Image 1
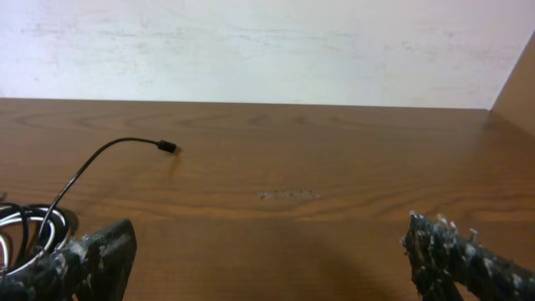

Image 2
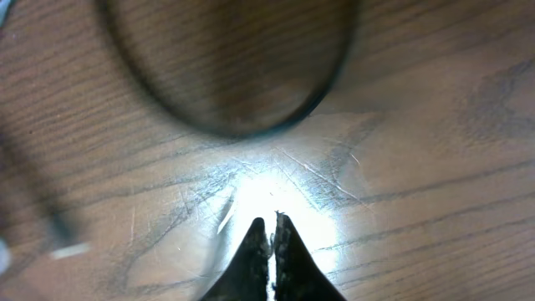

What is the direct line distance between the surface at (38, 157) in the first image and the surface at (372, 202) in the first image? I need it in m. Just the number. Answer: 0.488
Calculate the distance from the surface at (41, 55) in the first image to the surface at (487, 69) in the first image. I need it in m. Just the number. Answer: 0.913
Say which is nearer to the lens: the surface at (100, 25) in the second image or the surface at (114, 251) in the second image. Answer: surface at (100, 25) in the second image
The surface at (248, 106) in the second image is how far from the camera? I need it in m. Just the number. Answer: 0.139
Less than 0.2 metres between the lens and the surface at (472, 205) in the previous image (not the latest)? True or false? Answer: False.
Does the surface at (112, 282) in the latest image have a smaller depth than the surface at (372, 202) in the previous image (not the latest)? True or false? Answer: True.
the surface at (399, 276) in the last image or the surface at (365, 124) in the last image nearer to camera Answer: surface at (365, 124) in the last image
